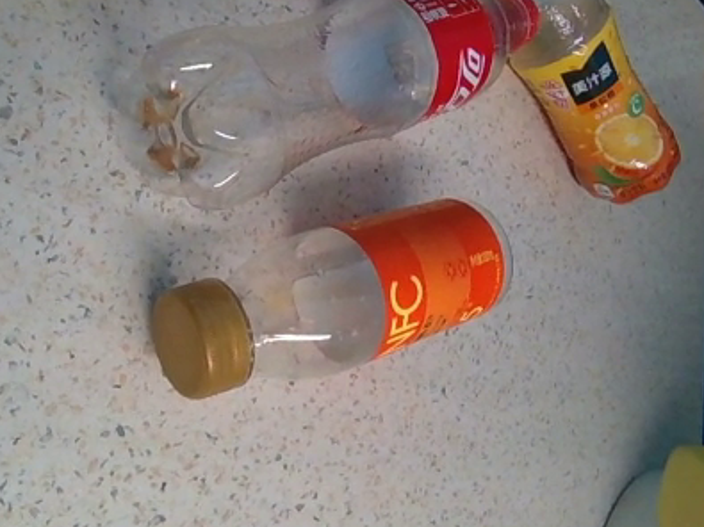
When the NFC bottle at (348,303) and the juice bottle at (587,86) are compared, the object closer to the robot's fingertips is the NFC bottle.
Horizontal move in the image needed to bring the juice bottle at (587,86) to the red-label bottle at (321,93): left.
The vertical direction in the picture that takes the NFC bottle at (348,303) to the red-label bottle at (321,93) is up.
